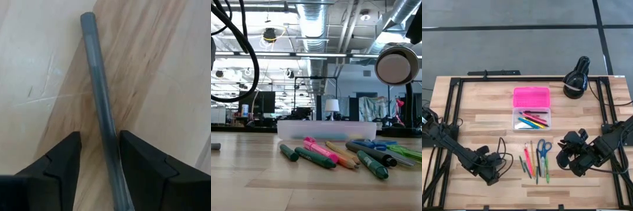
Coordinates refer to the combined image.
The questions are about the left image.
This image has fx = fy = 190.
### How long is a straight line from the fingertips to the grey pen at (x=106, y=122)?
18 mm

